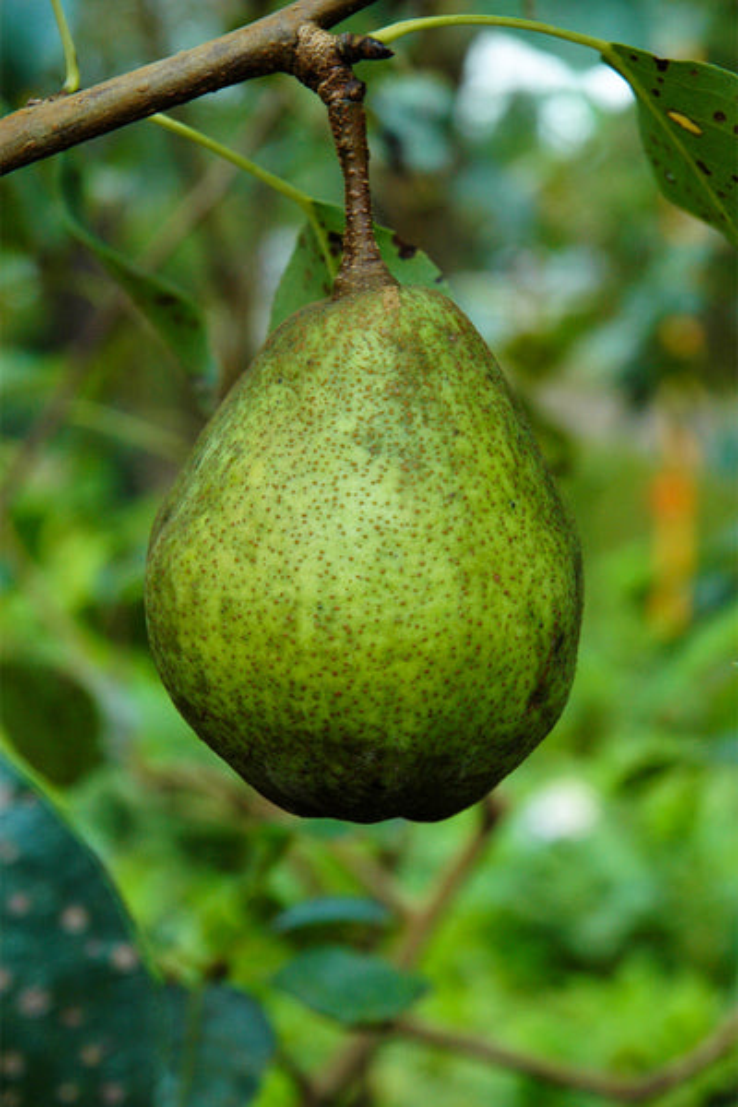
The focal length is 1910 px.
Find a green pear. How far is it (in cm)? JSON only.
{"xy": [368, 567], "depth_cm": 29.7}
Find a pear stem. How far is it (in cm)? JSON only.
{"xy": [349, 146], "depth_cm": 30.9}
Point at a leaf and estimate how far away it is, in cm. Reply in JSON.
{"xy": [142, 286], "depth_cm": 37.6}
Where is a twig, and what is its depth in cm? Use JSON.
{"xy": [447, 888], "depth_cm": 52.1}
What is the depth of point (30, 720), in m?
0.49
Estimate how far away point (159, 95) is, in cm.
29.9
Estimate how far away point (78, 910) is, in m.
0.33
